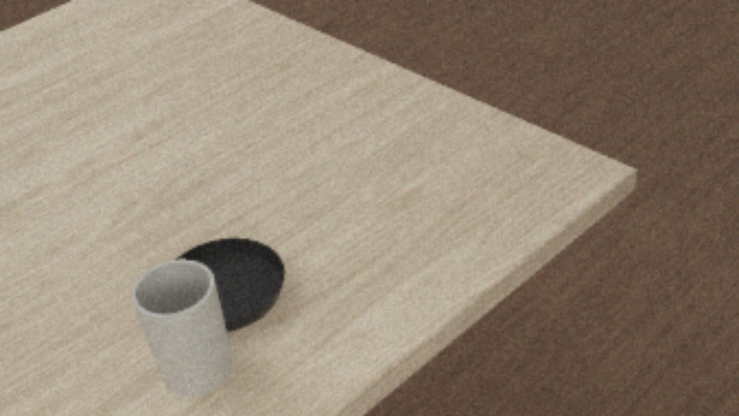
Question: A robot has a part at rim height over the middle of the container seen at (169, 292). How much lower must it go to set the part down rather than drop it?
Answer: ~9.5 cm

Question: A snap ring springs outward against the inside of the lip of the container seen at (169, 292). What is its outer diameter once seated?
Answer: ~6.0 cm

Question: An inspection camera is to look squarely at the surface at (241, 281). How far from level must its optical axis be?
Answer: ~90 degrees

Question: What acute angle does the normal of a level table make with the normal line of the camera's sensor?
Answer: ~52 degrees

